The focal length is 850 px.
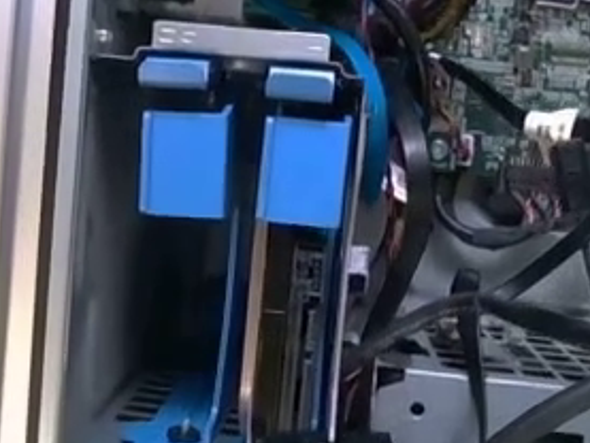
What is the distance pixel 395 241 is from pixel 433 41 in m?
0.073

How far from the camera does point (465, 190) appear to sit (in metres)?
0.347

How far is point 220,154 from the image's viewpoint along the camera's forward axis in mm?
209

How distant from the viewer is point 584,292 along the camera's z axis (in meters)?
0.355

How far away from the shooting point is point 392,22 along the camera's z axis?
260 millimetres

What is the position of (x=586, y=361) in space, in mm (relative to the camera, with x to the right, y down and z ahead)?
(104, 50, 306)

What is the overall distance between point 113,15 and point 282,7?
2.66 inches

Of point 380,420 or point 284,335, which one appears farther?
point 380,420

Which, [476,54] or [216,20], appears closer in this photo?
[216,20]

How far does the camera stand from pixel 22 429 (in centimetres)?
37.9

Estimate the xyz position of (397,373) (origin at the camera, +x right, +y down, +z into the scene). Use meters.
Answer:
(0.032, 0.048, 0.271)

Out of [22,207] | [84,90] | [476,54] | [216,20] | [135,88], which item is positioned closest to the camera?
[84,90]

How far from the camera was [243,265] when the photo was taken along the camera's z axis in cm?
24.7

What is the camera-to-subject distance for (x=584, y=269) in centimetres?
35.3

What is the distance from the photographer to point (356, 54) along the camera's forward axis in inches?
9.87

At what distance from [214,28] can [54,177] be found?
0.174ft

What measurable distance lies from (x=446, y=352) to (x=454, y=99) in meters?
0.104

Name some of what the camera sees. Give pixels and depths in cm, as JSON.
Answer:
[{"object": "disk", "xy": [295, 307], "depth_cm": 21.6}]
